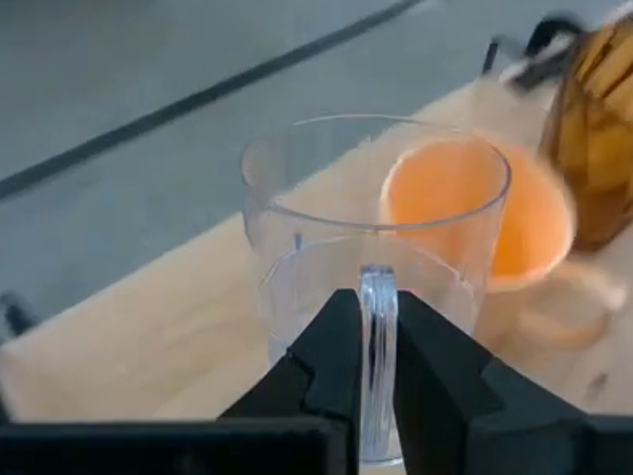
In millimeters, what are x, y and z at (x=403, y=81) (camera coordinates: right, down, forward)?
(322, -579, 1914)

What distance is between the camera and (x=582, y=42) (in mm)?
263

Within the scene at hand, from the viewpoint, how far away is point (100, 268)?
140.2 centimetres

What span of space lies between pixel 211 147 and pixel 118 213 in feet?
1.191

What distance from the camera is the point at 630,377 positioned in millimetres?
431

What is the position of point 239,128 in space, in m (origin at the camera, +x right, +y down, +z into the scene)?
(-0.258, -0.366, 1.739)

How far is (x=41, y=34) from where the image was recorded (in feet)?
6.831

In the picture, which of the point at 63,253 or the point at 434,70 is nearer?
the point at 63,253

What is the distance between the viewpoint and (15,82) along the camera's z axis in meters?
1.920

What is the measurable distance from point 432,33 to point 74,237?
60.94 inches

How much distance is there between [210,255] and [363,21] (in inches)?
80.57

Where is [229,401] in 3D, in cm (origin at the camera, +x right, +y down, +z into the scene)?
(-4.5, 8.4, 27.0)

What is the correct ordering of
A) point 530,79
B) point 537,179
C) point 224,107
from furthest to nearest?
point 224,107 > point 530,79 > point 537,179

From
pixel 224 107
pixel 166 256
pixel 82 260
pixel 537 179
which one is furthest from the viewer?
pixel 224 107

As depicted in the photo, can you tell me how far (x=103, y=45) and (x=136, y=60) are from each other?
0.572 feet

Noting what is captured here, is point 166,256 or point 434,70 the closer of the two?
point 166,256

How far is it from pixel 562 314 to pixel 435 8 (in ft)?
7.155

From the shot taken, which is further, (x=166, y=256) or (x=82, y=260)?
(x=82, y=260)

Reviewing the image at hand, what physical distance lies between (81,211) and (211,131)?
1.589 ft

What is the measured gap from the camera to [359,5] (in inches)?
86.64

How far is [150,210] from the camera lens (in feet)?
4.997

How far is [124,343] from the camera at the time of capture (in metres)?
0.287

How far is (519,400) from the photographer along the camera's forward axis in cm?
6.2
